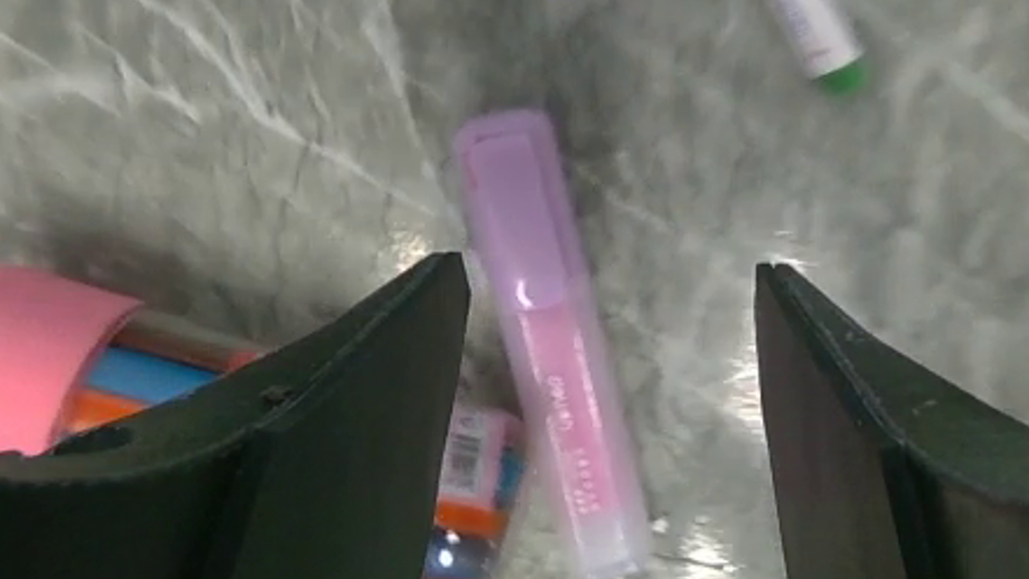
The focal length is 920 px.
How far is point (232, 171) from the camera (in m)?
0.22
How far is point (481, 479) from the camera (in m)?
0.19
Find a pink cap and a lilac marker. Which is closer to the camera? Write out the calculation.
Pink cap: pixel (3, 342), depth ≈ 17.8 cm
Lilac marker: pixel (526, 241), depth ≈ 21.0 cm
Comparison: 17.8 < 21.0
Closer to the camera: pink cap
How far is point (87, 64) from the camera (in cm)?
20.9
